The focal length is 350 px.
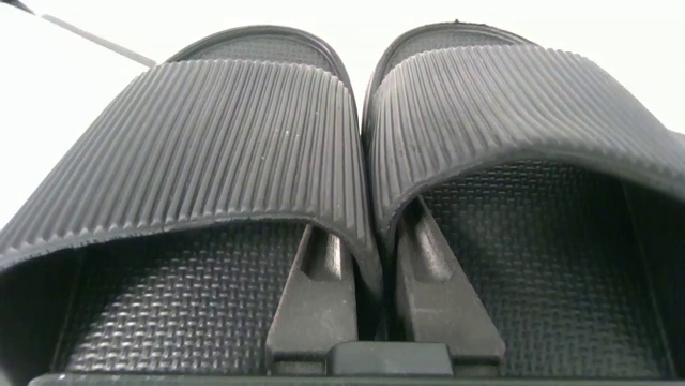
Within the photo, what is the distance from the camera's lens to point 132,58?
1418mm

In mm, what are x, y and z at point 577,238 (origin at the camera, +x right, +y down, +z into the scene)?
(69, 14, 102)

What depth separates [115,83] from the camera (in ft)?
4.552

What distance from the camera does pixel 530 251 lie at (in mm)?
104

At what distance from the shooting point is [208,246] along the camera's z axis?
9.9 cm

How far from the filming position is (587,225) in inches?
4.08

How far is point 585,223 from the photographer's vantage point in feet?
0.342

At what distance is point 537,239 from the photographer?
10.4 centimetres

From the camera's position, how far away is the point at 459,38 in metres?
0.146

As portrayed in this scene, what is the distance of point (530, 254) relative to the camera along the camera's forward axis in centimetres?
10.3
